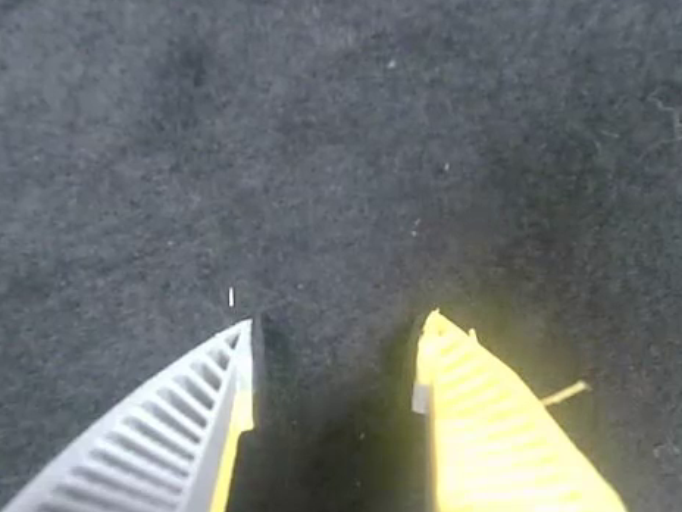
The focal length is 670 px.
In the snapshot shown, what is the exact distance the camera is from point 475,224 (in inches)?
4.89

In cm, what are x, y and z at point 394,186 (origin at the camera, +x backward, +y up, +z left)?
(-12.0, 1.3, -1.0)

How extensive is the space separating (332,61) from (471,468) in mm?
68

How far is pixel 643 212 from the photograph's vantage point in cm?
12.8

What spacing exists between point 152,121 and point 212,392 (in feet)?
0.15

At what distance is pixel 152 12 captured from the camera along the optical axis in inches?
4.23

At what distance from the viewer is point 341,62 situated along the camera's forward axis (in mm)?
114

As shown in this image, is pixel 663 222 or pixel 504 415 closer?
pixel 504 415

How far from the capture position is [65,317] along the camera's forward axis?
118 mm

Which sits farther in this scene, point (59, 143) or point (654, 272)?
point (654, 272)

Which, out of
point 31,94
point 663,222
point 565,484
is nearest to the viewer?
point 565,484

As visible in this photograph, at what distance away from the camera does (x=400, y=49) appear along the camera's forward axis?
11.4cm

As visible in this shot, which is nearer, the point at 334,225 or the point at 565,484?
the point at 565,484

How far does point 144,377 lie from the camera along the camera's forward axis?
0.403 feet

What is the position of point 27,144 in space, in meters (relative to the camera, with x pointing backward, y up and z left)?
(-0.110, 0.018, 0.052)

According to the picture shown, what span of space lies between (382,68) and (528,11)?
27 millimetres

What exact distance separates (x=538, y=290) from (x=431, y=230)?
2.5 cm

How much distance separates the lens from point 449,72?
0.382ft

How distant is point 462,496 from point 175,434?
0.04 metres

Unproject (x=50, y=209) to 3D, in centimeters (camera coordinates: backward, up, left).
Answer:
(-11.3, 0.8, 5.0)

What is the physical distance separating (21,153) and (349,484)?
0.09m

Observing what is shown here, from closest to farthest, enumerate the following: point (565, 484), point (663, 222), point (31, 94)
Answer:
point (565, 484) < point (31, 94) < point (663, 222)

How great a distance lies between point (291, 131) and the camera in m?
0.12
